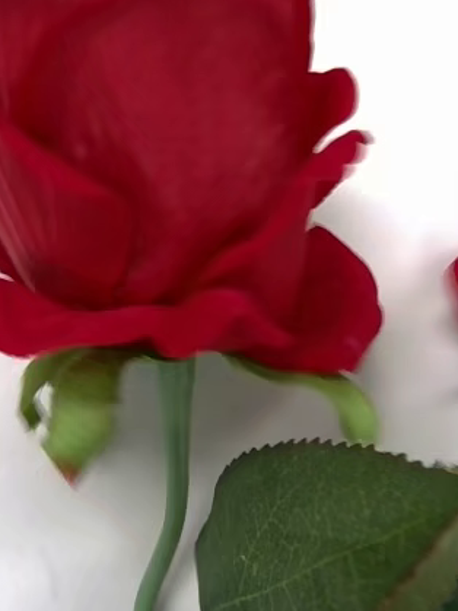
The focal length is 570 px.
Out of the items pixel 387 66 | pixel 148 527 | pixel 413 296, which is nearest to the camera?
pixel 148 527

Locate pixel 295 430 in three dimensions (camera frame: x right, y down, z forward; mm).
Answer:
(16, 31, 140)

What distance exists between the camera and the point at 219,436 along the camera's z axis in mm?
137

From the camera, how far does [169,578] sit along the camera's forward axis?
0.409 ft

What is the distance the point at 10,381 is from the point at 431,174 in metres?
0.128

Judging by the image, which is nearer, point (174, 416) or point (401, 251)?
point (174, 416)

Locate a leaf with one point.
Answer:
[324,560]

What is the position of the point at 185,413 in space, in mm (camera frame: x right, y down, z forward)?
(-10, 26, 137)

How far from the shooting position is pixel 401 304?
0.155 meters

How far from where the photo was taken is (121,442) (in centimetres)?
13.4

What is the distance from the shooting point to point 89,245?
8.2 cm

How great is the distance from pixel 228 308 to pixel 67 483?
7.4cm

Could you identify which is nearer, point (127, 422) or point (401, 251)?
point (127, 422)

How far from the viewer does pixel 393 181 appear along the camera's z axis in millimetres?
167

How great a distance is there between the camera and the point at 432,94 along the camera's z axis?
7.02 inches

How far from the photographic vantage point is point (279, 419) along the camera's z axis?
0.460 ft

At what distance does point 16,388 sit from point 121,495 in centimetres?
3.6

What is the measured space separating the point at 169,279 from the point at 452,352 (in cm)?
9.8
